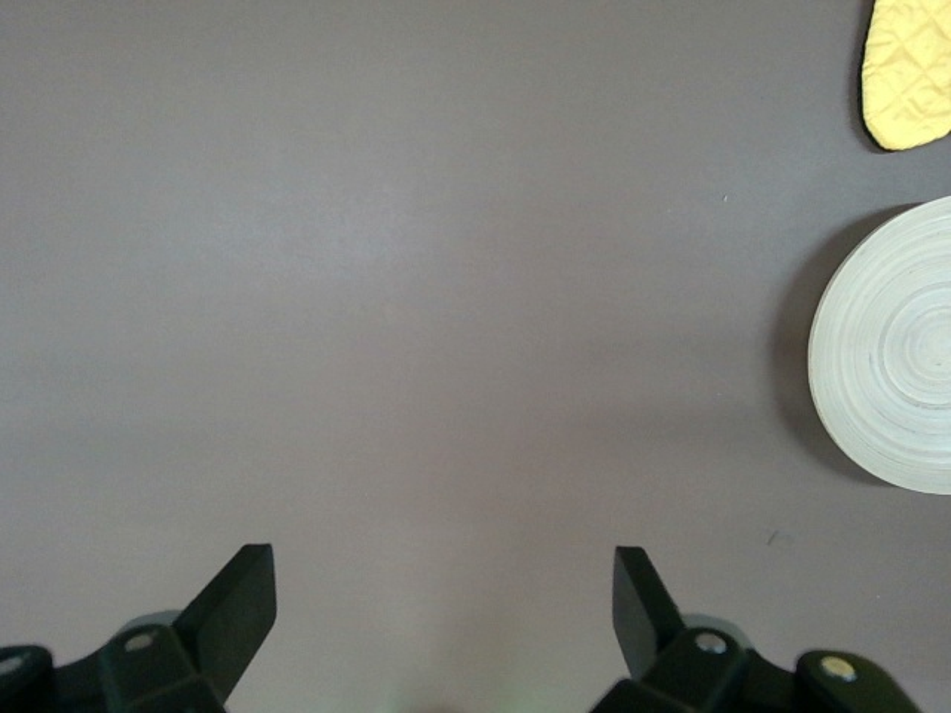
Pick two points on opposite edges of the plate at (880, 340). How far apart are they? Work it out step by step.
Physical size ~ 25.1 cm
Edge pixels: (879, 228), (879, 477)
Size in pixels = 477 - 228 = 249 px
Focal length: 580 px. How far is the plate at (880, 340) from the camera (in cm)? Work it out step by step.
Distance from the camera = focal length * physical size / size in pixels = 580 * 25.1 / 249 = 58.5 cm
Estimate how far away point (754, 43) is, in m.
0.564
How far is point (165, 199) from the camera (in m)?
0.620
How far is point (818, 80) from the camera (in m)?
0.567
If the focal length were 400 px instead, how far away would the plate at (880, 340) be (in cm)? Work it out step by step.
Distance from the camera = focal length * physical size / size in pixels = 400 * 25.1 / 249 = 40.3 cm
